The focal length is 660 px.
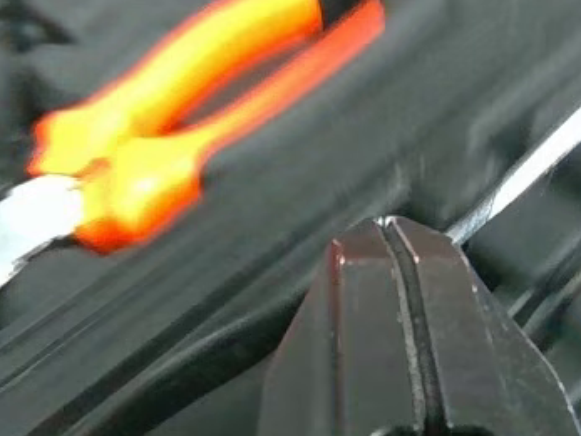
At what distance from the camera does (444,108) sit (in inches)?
5.77

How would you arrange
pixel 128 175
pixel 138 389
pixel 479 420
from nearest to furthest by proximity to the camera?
pixel 479 420
pixel 138 389
pixel 128 175

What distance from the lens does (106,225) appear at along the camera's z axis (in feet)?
0.449

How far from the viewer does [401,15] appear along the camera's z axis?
160 mm

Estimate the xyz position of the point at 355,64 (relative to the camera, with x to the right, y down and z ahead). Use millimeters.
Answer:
(15, -35, 152)

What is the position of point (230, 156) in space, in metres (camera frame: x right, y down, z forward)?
(-0.013, -0.013, 0.142)

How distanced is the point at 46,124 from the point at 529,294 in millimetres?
115

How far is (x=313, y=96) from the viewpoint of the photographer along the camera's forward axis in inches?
5.83

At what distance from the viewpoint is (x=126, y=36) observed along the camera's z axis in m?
0.176

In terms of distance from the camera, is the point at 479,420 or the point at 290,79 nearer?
the point at 479,420

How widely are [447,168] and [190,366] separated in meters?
0.058

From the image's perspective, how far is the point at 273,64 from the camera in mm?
169

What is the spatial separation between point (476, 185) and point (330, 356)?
75 millimetres

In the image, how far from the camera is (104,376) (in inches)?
4.13

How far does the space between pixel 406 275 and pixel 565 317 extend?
0.179 ft

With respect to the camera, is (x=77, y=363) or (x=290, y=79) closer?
(x=77, y=363)

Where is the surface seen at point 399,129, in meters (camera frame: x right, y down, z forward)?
(0.024, -0.019, 0.144)

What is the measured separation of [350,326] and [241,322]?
0.047 metres

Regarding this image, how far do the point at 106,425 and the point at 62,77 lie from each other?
0.098 m

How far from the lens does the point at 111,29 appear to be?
17.9cm

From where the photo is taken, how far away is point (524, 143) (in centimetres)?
14.7

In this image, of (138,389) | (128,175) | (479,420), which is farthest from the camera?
(128,175)
